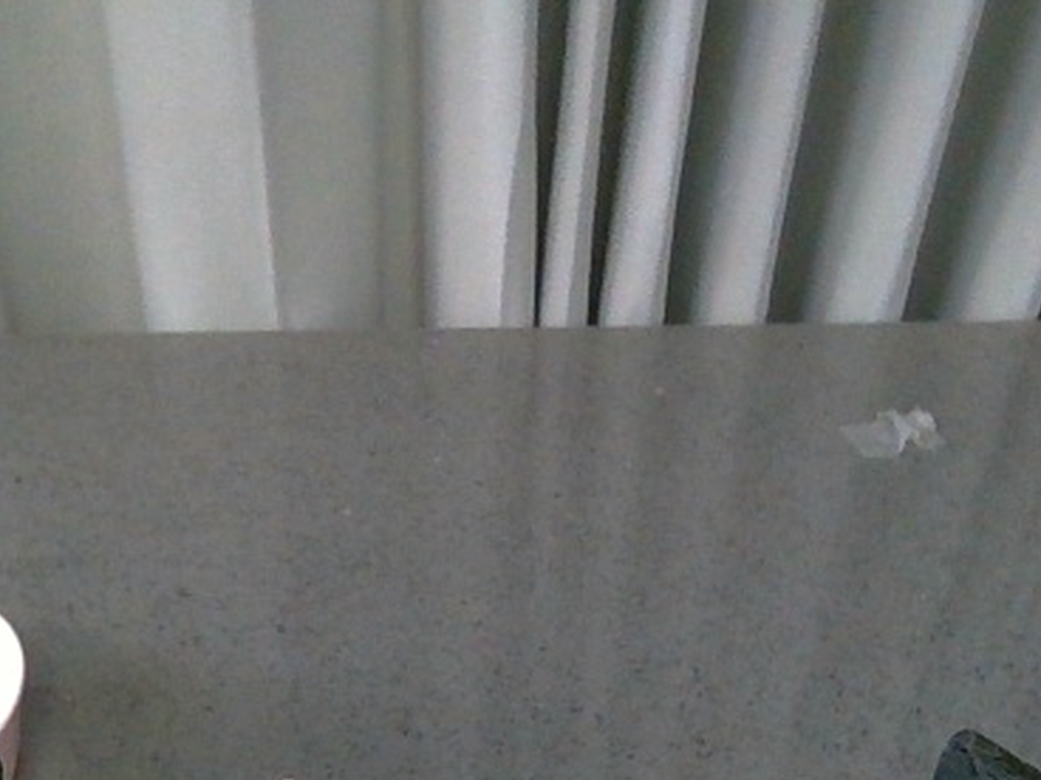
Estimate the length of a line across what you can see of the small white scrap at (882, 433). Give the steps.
True span ~ 5.3 cm
Opposite edges: (844, 433), (937, 433)
Span in pixels = 937 - 844 = 93 px
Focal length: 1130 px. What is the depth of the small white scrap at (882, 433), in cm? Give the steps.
Distance from the camera = focal length * true span / span in pixels = 1130 * 5.3 / 93 = 64.4 cm
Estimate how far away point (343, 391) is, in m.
0.68
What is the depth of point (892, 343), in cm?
73.7
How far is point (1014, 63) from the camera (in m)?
0.65
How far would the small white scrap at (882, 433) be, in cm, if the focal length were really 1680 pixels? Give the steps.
Distance from the camera = focal length * true span / span in pixels = 1680 * 5.3 / 93 = 95.7 cm
